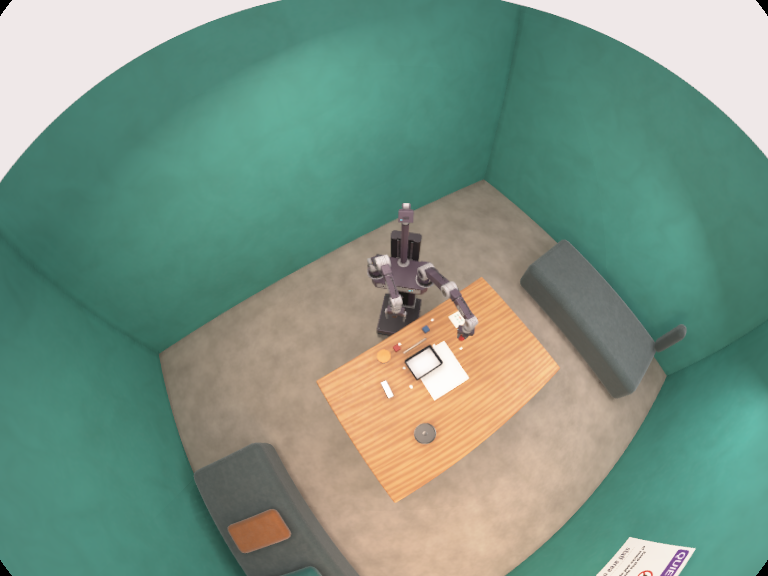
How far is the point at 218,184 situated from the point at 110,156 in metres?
0.996

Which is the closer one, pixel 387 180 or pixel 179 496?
pixel 179 496

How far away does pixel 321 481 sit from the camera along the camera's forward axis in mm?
2243

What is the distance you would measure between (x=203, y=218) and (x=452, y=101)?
289.6 centimetres

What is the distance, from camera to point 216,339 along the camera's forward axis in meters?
3.007

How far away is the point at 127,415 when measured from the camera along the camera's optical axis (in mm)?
1728

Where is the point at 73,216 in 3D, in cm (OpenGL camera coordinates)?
(-245.4, 56.5, -120.9)

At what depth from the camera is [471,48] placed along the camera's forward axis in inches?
85.68

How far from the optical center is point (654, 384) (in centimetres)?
243.2

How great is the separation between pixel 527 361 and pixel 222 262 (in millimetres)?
3057

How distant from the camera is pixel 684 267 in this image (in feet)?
6.144

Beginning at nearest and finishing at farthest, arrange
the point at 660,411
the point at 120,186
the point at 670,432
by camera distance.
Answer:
the point at 120,186, the point at 670,432, the point at 660,411

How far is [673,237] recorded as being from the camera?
6.223 feet

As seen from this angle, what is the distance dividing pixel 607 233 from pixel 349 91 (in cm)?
335.1

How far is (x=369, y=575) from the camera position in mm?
1710

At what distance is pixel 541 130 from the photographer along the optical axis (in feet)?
9.353

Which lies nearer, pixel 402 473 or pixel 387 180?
pixel 402 473

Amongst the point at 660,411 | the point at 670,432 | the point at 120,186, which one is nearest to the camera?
the point at 120,186

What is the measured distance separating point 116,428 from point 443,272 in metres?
3.914

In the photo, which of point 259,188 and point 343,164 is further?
point 343,164

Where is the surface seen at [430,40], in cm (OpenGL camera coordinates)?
(43.9, 233.5, -193.4)

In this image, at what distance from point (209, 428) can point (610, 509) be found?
4.225 metres

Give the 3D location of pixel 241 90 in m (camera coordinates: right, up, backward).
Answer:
(-1.042, 1.444, -1.538)
